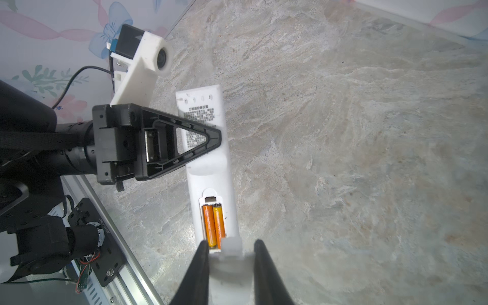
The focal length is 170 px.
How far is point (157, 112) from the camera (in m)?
0.16
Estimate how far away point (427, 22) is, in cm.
33.8
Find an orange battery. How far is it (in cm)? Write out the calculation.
Position in the image: (209, 221)
Opposite edges: (207, 205), (212, 246)
Size in pixels = √((212 - 207)² + (246 - 205)²) = 41 px
True size ≈ 4.1 cm
Depth = focal length × true size / size in pixels = 170 × 4.1 / 41 = 17.0 cm
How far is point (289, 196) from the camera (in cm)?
32.2
